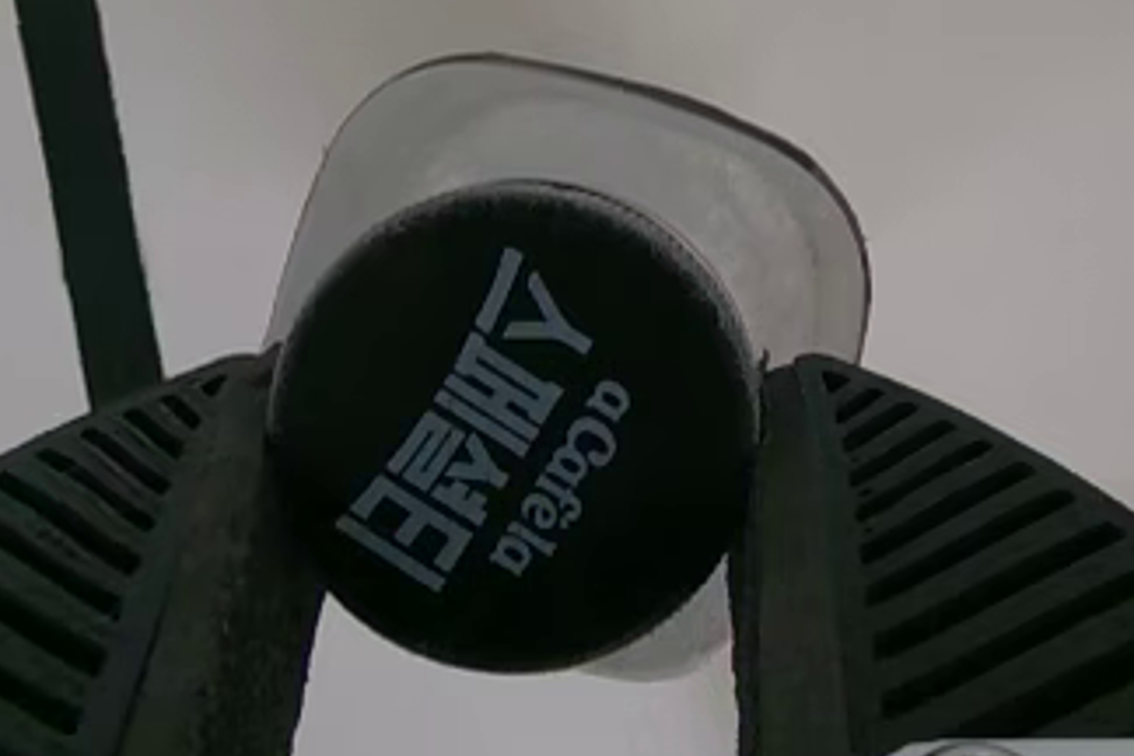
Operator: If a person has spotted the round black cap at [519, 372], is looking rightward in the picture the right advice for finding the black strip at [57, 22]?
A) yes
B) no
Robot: B) no
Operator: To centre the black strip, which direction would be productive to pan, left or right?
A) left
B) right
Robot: A) left
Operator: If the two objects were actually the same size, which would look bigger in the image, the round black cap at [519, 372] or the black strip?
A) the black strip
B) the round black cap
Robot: B) the round black cap
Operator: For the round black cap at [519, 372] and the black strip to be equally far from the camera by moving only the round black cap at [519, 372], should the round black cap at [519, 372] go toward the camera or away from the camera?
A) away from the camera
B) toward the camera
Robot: A) away from the camera
